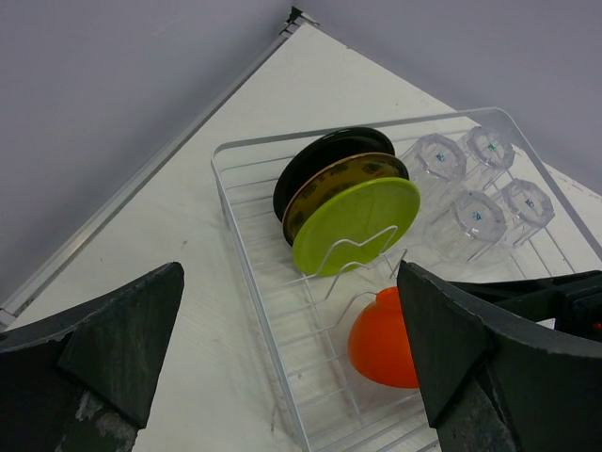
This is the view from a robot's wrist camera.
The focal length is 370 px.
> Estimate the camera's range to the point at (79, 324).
85 mm from the camera.
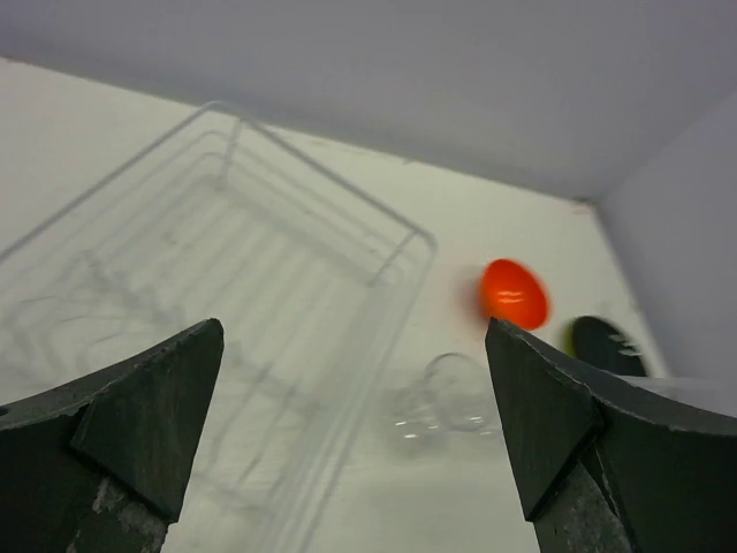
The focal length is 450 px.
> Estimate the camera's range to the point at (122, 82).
616 mm from the camera.
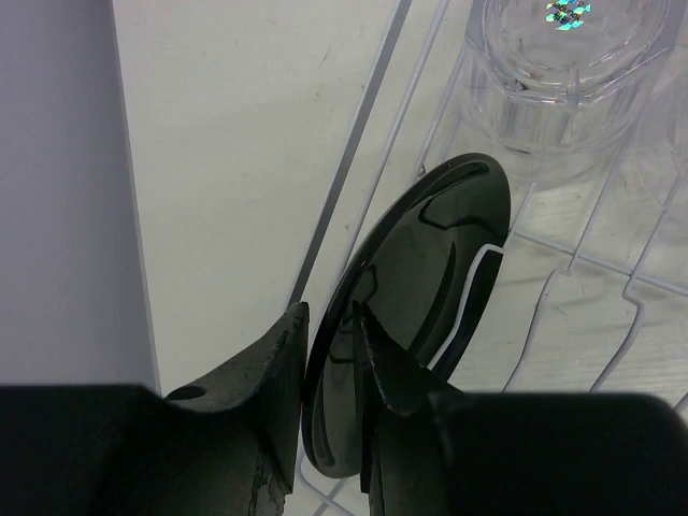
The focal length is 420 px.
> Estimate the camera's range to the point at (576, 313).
232 mm from the camera.
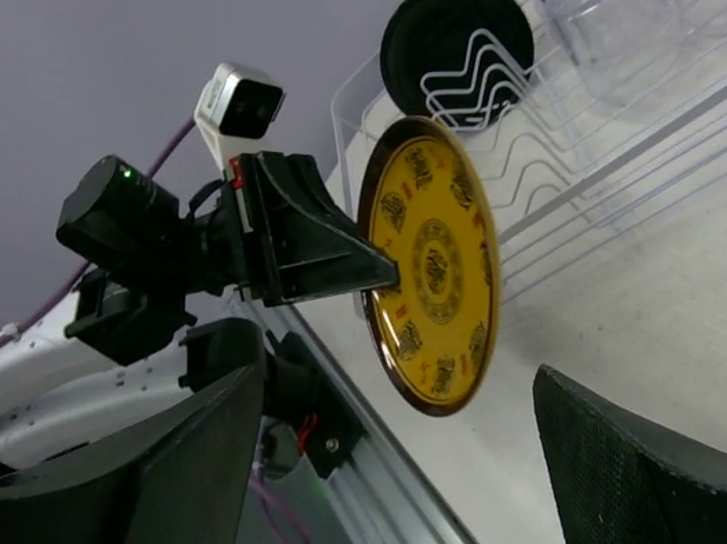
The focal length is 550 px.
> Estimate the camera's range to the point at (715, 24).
417 mm from the camera.
